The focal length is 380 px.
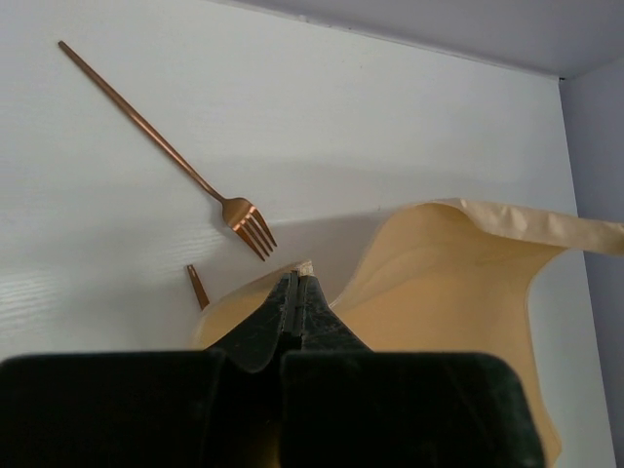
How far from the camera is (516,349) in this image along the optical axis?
519 millimetres

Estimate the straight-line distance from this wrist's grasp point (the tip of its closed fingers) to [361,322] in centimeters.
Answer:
24.4

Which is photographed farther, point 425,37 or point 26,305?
point 425,37

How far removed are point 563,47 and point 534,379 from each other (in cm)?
47.5

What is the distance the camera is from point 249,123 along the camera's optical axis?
0.336m

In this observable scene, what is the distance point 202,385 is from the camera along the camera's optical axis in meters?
0.034

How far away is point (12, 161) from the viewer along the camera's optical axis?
0.800 ft

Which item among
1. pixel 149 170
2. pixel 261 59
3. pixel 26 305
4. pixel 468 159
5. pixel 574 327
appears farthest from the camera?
pixel 574 327

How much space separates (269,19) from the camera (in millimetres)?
356

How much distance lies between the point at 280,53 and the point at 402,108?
6.31 inches

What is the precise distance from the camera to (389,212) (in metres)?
0.419

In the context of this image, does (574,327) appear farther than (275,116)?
Yes

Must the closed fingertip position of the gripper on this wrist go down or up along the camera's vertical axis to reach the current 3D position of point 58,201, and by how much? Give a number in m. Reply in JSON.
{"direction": "up", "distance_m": 0.042}

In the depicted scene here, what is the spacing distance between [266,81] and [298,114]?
4.2 centimetres

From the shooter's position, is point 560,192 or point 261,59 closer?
point 261,59

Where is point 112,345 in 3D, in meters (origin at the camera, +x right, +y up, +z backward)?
(-0.142, -0.075, -0.266)

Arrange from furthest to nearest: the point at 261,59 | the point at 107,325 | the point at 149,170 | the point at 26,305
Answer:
the point at 261,59, the point at 149,170, the point at 107,325, the point at 26,305

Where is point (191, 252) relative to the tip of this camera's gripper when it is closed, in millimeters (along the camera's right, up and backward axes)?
(-91, 6, -151)

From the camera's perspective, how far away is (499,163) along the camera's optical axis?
1.773 ft

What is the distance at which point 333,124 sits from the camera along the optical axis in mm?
386

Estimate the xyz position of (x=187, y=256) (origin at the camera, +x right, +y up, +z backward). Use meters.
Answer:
(-0.099, -0.014, -0.298)

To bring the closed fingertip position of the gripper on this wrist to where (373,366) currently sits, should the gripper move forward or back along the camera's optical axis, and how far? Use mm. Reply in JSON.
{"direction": "back", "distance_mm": 116}

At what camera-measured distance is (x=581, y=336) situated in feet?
2.045

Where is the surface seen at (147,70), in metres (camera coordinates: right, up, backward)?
(-0.129, 0.131, -0.293)

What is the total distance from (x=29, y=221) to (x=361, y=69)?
33.7cm

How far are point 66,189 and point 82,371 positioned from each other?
274mm

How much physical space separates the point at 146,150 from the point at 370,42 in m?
0.280
